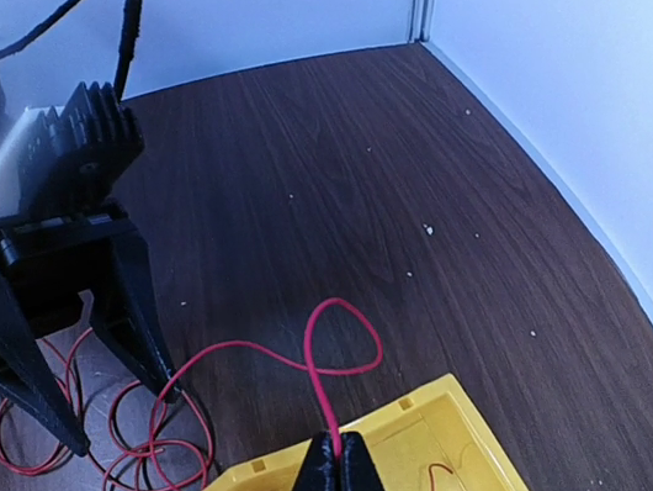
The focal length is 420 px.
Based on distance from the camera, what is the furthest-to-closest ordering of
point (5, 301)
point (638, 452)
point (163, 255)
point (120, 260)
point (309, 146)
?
1. point (309, 146)
2. point (163, 255)
3. point (638, 452)
4. point (120, 260)
5. point (5, 301)

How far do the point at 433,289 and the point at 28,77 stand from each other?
0.64 meters

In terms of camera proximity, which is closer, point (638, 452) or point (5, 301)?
point (5, 301)

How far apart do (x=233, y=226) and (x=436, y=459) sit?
0.904ft

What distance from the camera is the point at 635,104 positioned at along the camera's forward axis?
31.9cm

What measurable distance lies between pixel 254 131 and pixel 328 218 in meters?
0.16

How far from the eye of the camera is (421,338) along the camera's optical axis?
330mm

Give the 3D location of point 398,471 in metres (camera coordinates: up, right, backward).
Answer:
(-0.160, 0.050, -0.264)

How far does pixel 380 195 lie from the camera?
42.2cm

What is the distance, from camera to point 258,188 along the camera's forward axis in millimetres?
430

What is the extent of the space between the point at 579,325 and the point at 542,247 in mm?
89

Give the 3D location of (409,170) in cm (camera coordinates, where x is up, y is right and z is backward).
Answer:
(8.1, 9.0, -44.3)

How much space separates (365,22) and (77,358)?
63.9cm

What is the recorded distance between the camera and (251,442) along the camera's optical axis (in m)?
0.28

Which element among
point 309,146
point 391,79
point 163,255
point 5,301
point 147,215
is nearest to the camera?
point 5,301

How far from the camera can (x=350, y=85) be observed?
54.3cm

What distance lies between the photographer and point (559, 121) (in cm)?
43.4

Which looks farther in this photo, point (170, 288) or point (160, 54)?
point (160, 54)

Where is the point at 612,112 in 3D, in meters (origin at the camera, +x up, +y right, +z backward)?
(0.135, 0.300, -0.351)

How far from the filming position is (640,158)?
333 mm

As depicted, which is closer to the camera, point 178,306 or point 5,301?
point 5,301

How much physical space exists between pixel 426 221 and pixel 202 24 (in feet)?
1.46

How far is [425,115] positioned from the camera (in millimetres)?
503
